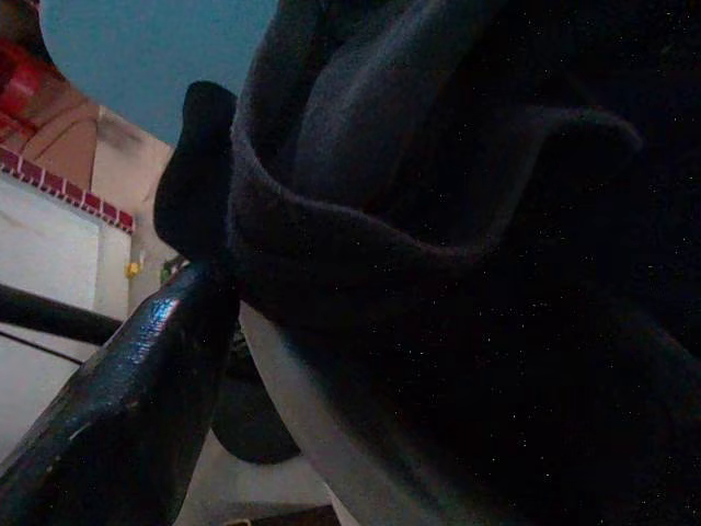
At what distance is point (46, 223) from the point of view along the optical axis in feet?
3.186

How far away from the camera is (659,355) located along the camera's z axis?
0.071 metres

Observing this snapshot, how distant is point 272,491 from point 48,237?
724 millimetres

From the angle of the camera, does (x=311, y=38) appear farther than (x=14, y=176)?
No

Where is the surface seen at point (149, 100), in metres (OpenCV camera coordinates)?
(-0.117, -0.095, 0.253)

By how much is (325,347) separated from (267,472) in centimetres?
74.4

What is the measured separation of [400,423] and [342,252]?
0.040 metres

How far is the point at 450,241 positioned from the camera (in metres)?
0.067

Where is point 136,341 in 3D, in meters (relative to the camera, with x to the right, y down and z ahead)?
(-0.031, 0.011, 0.062)

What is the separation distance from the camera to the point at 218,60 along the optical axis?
25.3cm

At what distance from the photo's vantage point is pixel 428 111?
0.069 m

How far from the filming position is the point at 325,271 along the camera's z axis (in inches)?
2.63

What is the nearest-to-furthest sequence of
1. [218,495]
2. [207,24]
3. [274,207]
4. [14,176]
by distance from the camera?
[274,207], [207,24], [218,495], [14,176]

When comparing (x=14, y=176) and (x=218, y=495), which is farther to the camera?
(x=14, y=176)

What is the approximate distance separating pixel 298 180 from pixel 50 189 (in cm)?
115.4

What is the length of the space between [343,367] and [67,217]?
1147 millimetres

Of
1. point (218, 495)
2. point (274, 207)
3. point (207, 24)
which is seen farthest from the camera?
point (218, 495)

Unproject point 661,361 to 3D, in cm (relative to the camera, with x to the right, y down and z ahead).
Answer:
(4.9, 1.5, 7.1)

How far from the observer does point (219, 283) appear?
0.084 m

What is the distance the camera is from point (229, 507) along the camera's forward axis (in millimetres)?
748

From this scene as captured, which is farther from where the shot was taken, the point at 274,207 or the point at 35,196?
the point at 35,196

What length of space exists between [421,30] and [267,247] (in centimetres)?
4.0

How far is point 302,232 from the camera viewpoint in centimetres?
6.2
